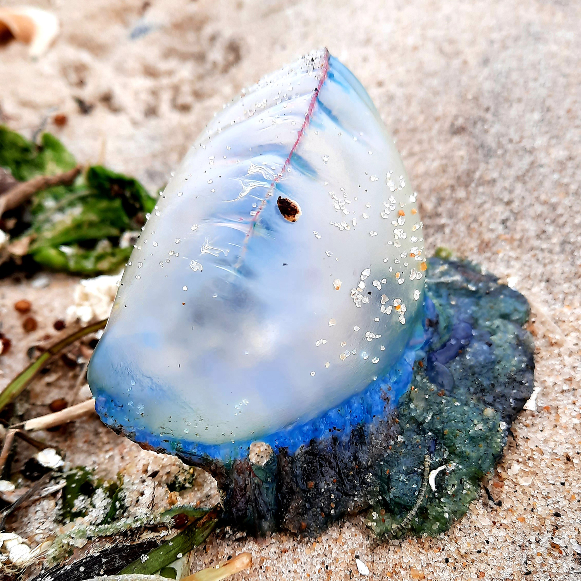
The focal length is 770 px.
Q1. Is the brown twig at [60, 416] more in the foreground than the translucent gas float? Reply YES or NO.
A1. NO

Q2. Is it the spot at pixel [93, 221] or the spot at pixel [565, 410] that's farther from the camera?
A2. the spot at pixel [93, 221]

Q3. From the camera, how far is the spot at pixel [94, 268]? [cm] A rough figure will do. Say it as you would aloud.
A3. thirteen centimetres

Q4. How far apart, point to point, are the translucent gas float at [284, 304] and the brown twig at [60, 416]? [cm] A rough figure will do. Say it as you would aloud.
A4. four centimetres

